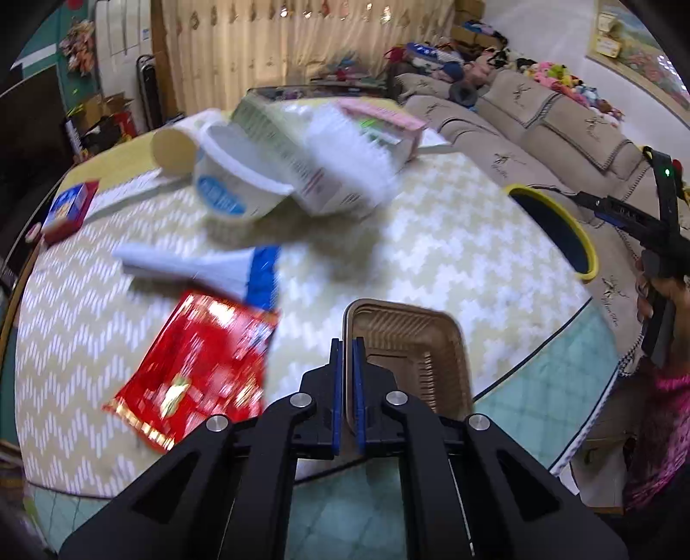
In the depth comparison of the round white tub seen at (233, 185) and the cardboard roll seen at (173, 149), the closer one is the round white tub.
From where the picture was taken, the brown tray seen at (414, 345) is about 144 mm away.
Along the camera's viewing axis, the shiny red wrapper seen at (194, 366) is 131 mm out.
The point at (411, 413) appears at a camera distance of 68 mm.
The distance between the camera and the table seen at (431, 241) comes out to 225 mm.
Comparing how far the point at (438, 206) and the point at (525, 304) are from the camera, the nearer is the point at (525, 304).
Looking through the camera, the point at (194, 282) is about 157 mm away.
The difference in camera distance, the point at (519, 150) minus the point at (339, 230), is 929 mm.
